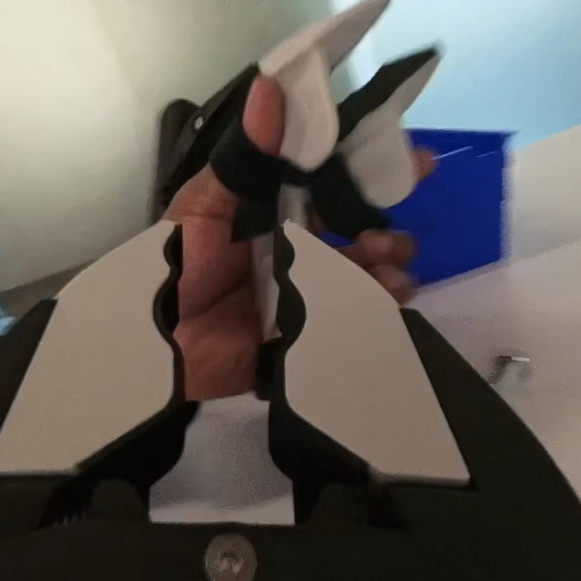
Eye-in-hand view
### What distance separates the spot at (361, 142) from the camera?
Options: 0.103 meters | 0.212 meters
0.212 meters

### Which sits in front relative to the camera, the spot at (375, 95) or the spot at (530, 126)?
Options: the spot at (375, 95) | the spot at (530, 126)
the spot at (375, 95)

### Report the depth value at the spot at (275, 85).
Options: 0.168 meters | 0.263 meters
0.168 meters

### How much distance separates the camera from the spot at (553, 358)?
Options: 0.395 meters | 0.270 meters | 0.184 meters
0.270 meters

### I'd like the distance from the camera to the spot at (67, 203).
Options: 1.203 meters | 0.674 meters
1.203 meters

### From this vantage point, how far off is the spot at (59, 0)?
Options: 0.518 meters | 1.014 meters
1.014 meters

